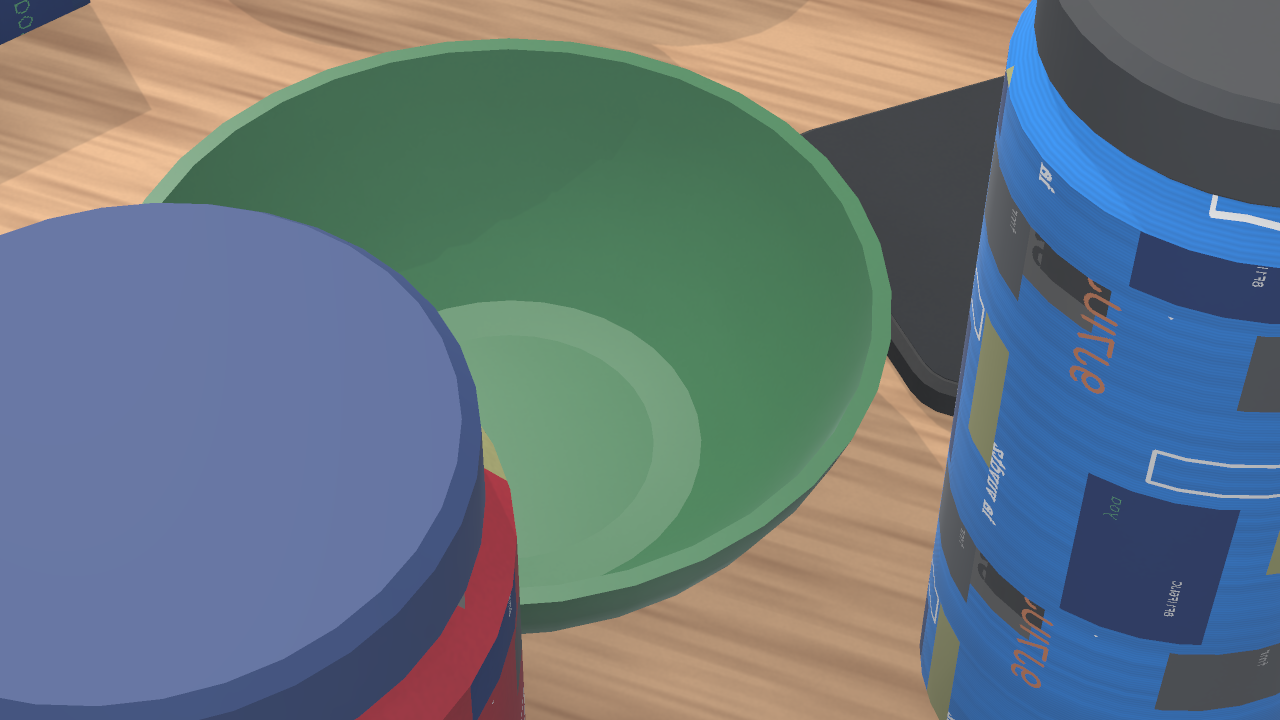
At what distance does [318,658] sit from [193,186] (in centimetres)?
18.7

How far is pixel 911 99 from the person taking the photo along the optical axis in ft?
1.598

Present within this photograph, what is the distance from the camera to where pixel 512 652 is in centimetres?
27.7

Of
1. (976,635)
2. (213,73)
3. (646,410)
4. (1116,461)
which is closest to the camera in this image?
(1116,461)

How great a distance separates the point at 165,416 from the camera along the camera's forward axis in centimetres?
26.1

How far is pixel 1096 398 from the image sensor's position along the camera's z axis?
1.003 ft

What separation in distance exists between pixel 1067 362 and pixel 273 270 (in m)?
0.099

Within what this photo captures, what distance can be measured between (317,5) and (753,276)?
0.130m

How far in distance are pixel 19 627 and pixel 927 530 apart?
20.3 cm

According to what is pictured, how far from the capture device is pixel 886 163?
46.2 cm

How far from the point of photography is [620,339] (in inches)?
17.17

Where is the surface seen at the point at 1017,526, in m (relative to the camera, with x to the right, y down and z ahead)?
(0.051, 0.022, 0.333)

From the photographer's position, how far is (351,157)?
43.4 centimetres

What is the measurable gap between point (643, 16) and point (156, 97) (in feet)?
0.325

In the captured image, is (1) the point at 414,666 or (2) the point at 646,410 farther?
(2) the point at 646,410

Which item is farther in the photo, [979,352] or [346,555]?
[979,352]

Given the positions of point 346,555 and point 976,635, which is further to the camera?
point 976,635

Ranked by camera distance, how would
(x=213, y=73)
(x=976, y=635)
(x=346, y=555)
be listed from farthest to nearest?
(x=213, y=73)
(x=976, y=635)
(x=346, y=555)

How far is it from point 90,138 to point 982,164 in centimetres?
17.1

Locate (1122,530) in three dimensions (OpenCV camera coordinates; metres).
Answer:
(0.062, 0.022, 0.319)

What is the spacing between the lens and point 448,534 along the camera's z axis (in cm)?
25.2

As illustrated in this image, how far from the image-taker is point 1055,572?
1.088 ft

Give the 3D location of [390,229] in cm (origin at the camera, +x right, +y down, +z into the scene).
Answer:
(-4.4, -2.3, 43.9)
